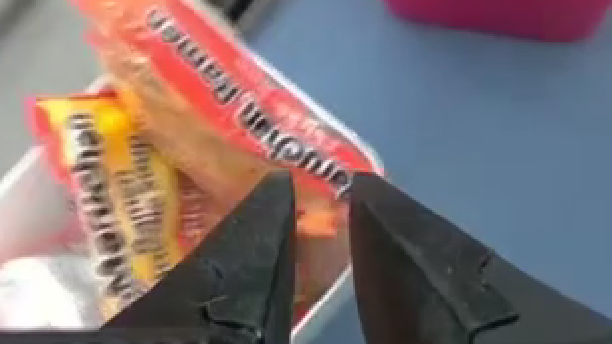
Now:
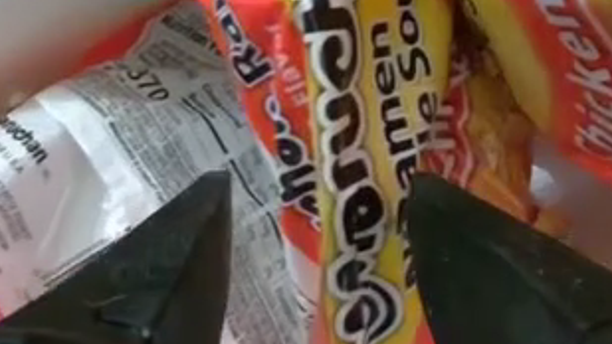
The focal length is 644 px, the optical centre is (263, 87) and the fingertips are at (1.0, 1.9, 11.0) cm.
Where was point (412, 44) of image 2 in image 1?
[146, 179]
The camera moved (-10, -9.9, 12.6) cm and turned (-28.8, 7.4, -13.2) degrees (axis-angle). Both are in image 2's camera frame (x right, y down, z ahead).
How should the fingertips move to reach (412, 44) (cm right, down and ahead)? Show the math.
Same point in image 1: (146, 179)
Lens distortion: small
Corrected for the turn = (146, 179) rotated by (28.8, -7.4, 13.2) degrees = (65, -201)
Disparity in x = 65 - 412 = -347 px
Pixels from centre = 65 - 263 = -198 px
Depth = (focal length · move right - pixels from centre · move ahead) / disparity = (644 · (-10) - (-198) · 12.6) / (-347) = (-6440 - (-2494.8)) / (-347) = -3945.2 / (-347) = 11.4 cm
Right of the camera = (x - centre x) · depth / focal length = (412 - 263) · 11.4 / 644 = 2.6 cm
Down from the camera = (y - centre y) · depth / focal length = (44 - 87) · 11.4 / 644 = -0.8 cm
Offset = (right, down, depth) - fingertips = (2.6, -0.8, 11.4) - (1.0, 1.9, 11.0) = (1.6, -2.7, 0.4) cm
Would closing now pinch that exact spot? no
